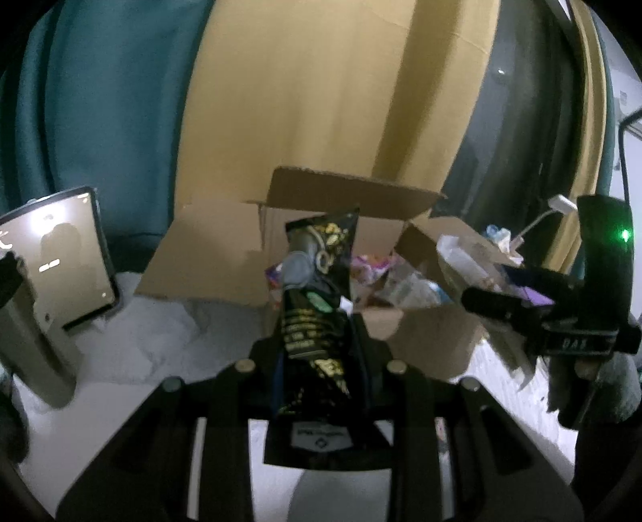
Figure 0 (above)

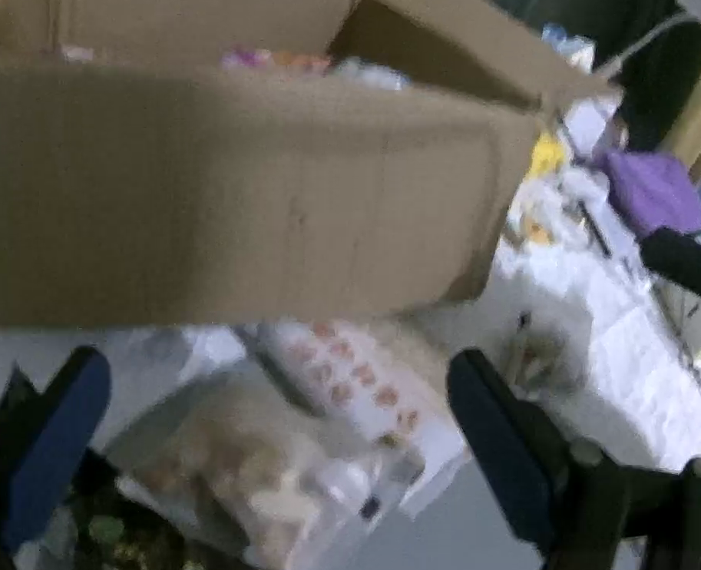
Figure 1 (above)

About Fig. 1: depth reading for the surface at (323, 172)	7.1in
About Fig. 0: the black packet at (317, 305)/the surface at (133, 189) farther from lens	the surface at (133, 189)
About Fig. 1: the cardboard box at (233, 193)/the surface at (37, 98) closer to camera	the surface at (37, 98)
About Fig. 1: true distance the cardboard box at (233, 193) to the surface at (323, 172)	1.5in
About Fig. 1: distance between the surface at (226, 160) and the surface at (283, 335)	3.7in
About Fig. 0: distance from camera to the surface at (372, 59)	11.5in
